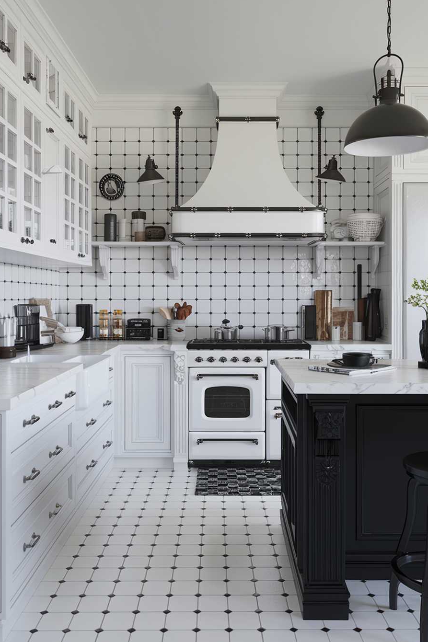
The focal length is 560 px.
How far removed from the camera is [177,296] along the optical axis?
463 cm

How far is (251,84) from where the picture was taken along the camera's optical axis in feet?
13.6

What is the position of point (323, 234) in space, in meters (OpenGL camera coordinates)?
(0.79, 0.63, -4.05)

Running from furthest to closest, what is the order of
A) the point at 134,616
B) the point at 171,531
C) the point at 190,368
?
the point at 190,368
the point at 171,531
the point at 134,616

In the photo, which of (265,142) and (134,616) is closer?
(134,616)

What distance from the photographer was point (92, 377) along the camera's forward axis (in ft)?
10.5

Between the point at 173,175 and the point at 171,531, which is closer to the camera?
the point at 171,531

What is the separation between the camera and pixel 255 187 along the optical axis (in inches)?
160

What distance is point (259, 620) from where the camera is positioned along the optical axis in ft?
7.04

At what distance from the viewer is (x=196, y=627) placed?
6.84 ft

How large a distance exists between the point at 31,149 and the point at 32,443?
1.61 metres

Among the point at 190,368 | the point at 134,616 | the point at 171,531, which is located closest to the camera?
the point at 134,616

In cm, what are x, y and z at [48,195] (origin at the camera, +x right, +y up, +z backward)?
(-98, 74, -330)

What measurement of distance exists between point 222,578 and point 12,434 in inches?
44.5

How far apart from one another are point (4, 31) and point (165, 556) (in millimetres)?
2578

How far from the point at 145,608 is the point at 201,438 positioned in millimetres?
1847

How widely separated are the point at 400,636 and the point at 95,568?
1.31m

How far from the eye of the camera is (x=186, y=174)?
4.58 meters

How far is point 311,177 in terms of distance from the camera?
4.60 meters

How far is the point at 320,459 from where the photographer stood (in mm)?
2115

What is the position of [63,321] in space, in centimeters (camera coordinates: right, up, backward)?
(-125, 0, -465)

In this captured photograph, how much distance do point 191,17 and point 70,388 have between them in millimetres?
2201

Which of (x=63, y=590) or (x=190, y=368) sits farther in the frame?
(x=190, y=368)
